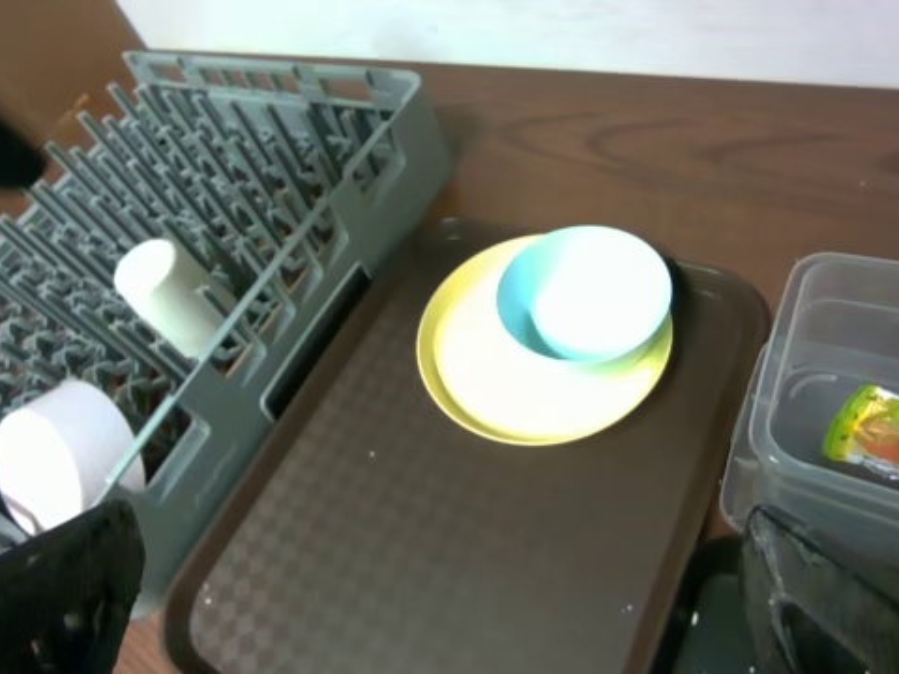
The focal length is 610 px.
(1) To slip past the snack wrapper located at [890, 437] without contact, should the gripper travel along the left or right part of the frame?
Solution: left
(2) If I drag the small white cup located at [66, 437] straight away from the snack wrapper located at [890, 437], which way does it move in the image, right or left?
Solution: left
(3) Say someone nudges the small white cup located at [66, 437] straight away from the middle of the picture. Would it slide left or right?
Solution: left
